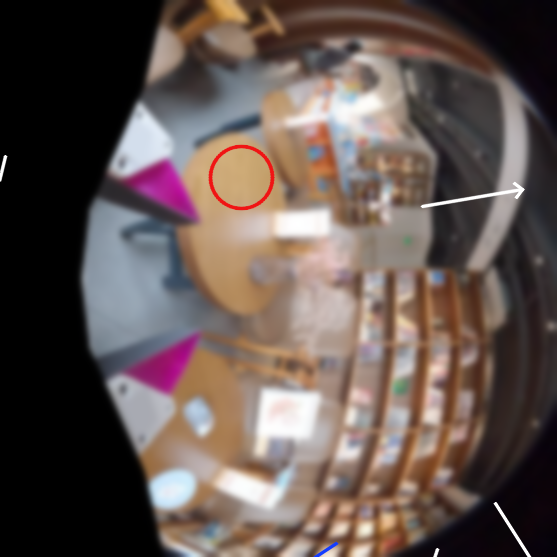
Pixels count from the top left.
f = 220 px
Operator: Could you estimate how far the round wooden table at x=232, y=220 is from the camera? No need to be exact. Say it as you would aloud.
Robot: fifty-eight centimetres
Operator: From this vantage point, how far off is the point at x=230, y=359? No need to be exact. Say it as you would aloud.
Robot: one hundred seven centimetres
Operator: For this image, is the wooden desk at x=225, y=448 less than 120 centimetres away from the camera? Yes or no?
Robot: yes
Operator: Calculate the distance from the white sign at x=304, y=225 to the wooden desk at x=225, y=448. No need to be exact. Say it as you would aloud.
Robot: eighty-five centimetres
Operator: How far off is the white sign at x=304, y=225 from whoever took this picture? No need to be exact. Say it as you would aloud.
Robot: eighty-one centimetres
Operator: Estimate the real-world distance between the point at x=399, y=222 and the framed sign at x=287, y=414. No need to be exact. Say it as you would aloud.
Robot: five hundred eighty-six centimetres
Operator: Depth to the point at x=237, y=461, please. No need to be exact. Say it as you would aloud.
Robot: seventy-three centimetres
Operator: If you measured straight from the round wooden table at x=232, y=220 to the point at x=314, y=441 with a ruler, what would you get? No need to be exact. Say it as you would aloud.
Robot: one hundred twenty-one centimetres
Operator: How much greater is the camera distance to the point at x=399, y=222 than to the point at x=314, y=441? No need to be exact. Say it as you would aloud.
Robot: four hundred twenty-eight centimetres
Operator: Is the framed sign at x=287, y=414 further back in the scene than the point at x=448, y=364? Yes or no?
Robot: no
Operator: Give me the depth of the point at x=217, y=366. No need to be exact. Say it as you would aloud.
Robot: fifty-four centimetres
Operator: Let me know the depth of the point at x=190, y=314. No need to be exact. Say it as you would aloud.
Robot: one hundred sixteen centimetres
